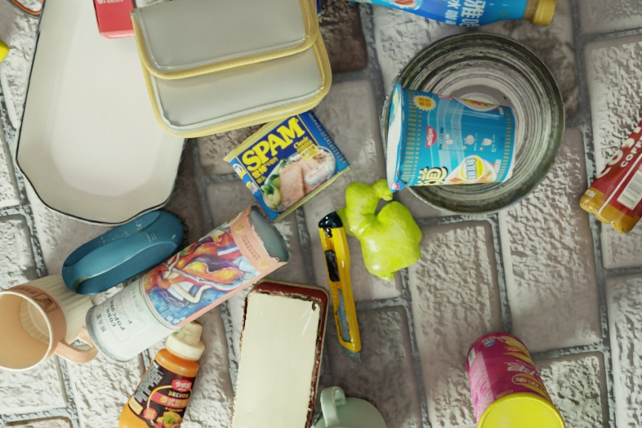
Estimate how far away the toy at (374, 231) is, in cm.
77.2
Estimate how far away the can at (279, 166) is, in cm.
75.6
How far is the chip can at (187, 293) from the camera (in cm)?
77.4
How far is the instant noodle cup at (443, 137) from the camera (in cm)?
70.0
